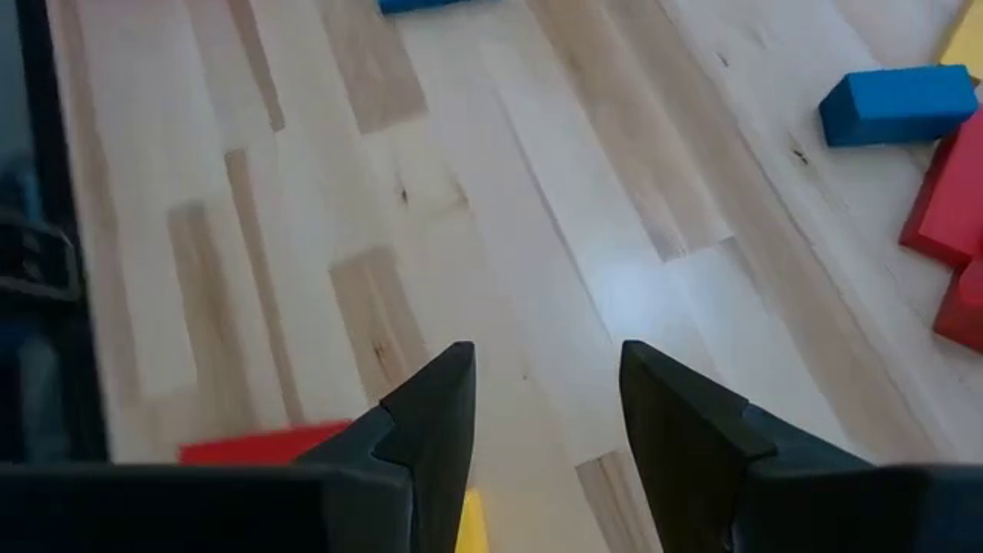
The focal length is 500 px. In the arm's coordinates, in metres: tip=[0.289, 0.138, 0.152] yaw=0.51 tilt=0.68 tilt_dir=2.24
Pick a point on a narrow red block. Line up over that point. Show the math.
Narrow red block: at (943, 228)
Where the gripper would land: (558, 407)
Error right in the picture ≈ 0.200 m
Error up in the picture ≈ 0.087 m
Picture right, in the arm's axes = (cos(yaw), sin(yaw)) = (cos(0.51), sin(0.51)) = (0.873, 0.488)
Picture up, in the arm's axes = (-sin(yaw), cos(yaw)) = (-0.488, 0.873)
Move = error right × picture right + error up × picture up = 0.200 × (0.873, 0.488) + 0.087 × (-0.488, 0.873) = (0.132, 0.174) m
Target = tip + move = (0.289, 0.138) + (0.132, 0.174) = (0.421, 0.312) m
Length of the move = √(0.132² + 0.174²) = 0.218 m
Already lined up (within 0.02 m)? 0.218 ≥ 0.02, so no
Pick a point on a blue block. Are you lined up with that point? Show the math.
Blue block: at (893, 106)
Where the gripper would land: (558, 407)
Error right in the picture ≈ 0.180 m
Error up in the picture ≈ 0.150 m
Picture right, in the arm's axes = (cos(yaw), sin(yaw)) = (cos(0.51), sin(0.51)) = (0.873, 0.488)
Picture up, in the arm's axes = (-sin(yaw), cos(yaw)) = (-0.488, 0.873)
Move = error right × picture right + error up × picture up = 0.180 × (0.873, 0.488) + 0.150 × (-0.488, 0.873) = (0.084, 0.219) m
Target = tip + move = (0.289, 0.138) + (0.084, 0.219) = (0.373, 0.357) m
Length of the move = √(0.084² + 0.219²) = 0.235 m
Lined up (within 0.02 m)? 0.235 ≥ 0.02, so no
